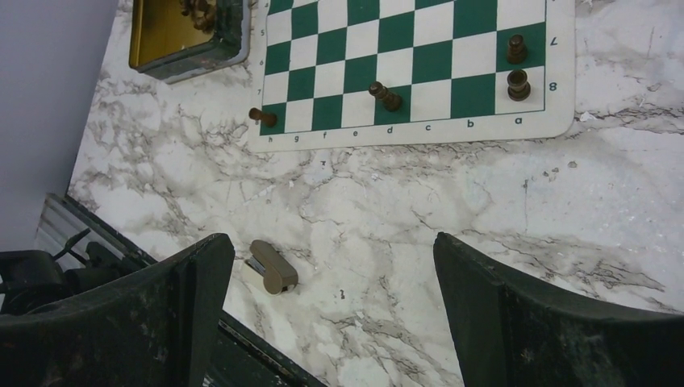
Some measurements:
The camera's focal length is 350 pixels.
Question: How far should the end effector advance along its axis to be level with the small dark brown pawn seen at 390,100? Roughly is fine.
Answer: 192 millimetres

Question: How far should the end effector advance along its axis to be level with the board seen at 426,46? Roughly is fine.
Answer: 237 millimetres

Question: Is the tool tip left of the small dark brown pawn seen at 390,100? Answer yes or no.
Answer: Yes

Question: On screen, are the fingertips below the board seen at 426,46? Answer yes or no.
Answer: Yes

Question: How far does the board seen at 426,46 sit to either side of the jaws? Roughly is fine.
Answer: 83 millimetres to the right

